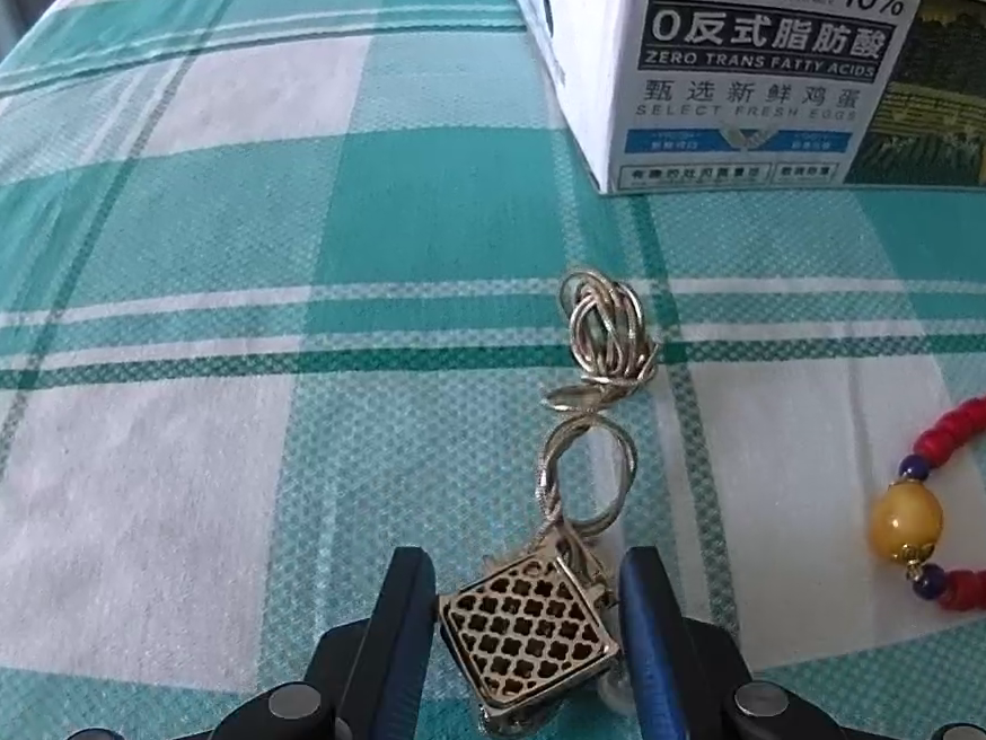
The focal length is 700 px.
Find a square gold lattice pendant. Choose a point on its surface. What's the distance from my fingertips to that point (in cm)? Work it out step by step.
Where the fingertips would meet: at (520, 572), depth ≈ 13.1 cm
Square gold lattice pendant: at (525, 633), depth ≈ 11.1 cm
Ahead = object depth - fingertip depth = 11.1 - 13.1 = -2.0 cm
Right of the fingertips ≈ 0.1 cm
Down from the fingertips ≈ 0.6 cm
Straight-line distance = √(ahead² + right² + down²) = √((-2.0)² + 0.1² + 0.6²) = 2.1 cm
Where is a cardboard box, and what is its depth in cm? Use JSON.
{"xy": [756, 2], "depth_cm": 15.1}
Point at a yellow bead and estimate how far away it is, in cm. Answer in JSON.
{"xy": [907, 517], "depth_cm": 13.0}
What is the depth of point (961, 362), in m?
0.171
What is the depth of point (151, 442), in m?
0.147
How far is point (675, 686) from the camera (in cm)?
7.8
